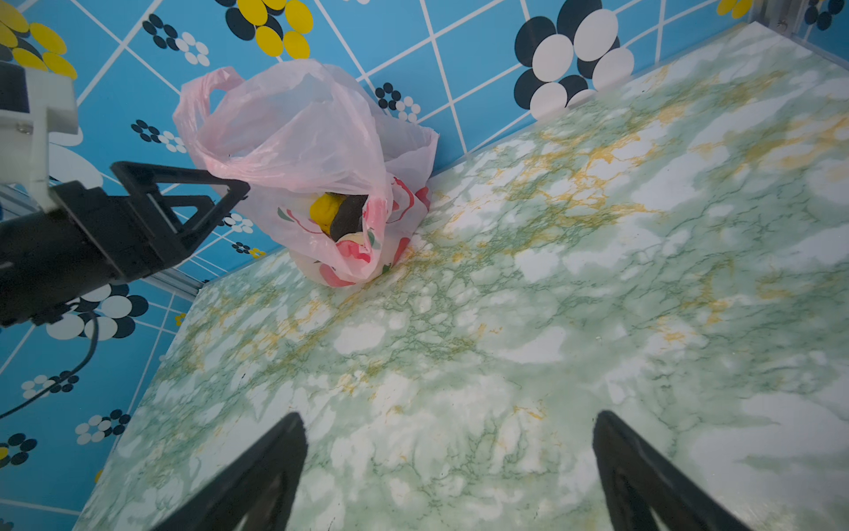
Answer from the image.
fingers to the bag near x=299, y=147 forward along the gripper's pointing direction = 8.6 inches.
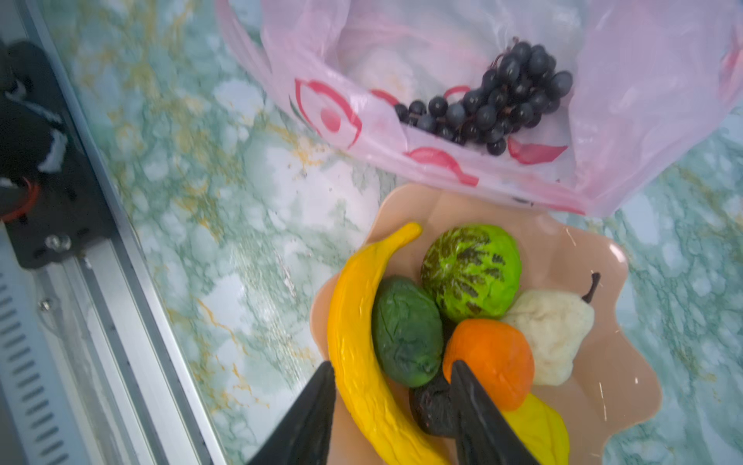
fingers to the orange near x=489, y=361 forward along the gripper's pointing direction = 1.7 inches.
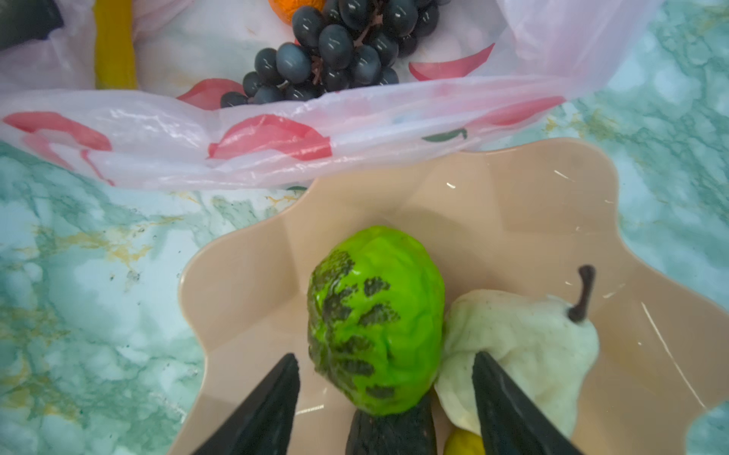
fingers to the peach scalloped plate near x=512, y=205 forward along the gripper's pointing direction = 2.6 inches.
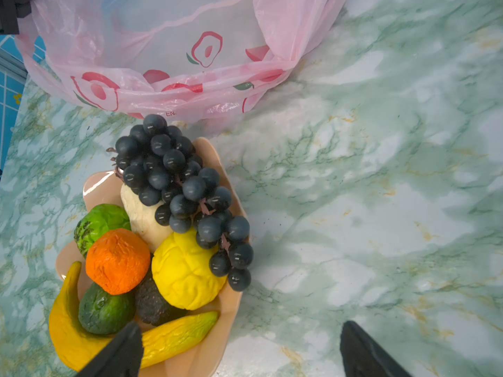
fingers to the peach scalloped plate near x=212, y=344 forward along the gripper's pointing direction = 2.4 inches.
